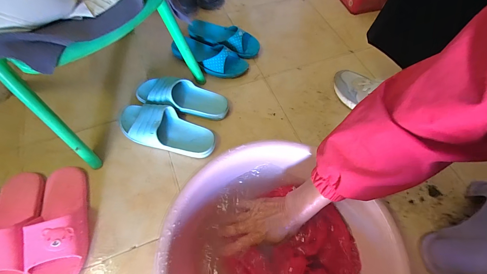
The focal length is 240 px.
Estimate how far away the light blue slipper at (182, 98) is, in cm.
57.6
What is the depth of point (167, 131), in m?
0.516
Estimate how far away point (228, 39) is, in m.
0.671
